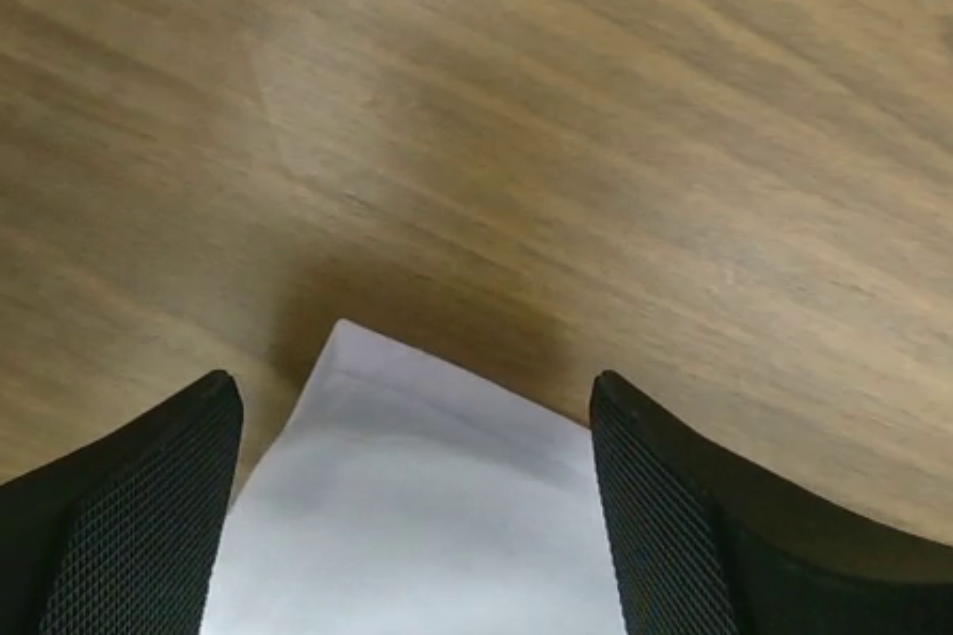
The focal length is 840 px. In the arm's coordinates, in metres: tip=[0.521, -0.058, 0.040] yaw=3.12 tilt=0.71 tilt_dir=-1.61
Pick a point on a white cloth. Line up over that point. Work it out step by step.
White cloth: pixel (413, 629)
Going straight down, the gripper lands at: (412, 366)
Error right in the picture ≈ 0.000 m
Error up in the picture ≈ -0.058 m
Picture right, in the arm's axes = (cos(yaw), sin(yaw)) = (cos(3.12), sin(3.12)) = (-1.000, 0.022)
Picture up, in the arm's axes = (-sin(yaw), cos(yaw)) = (-0.022, -1.000)
Move = error right * picture right + error up * picture up = 0.000 * (-1.000, 0.022) + (-0.058) * (-0.022, -1.000) = (0.001, 0.058) m
Target = tip + move = (0.521, -0.058) + (0.001, 0.058) = (0.522, 0.000) m
Length of the move = sqrt(0.001^2 + 0.058^2) = 0.058 m
Lined up already (within 0.02 m)? 0.058 >= 0.02, so no
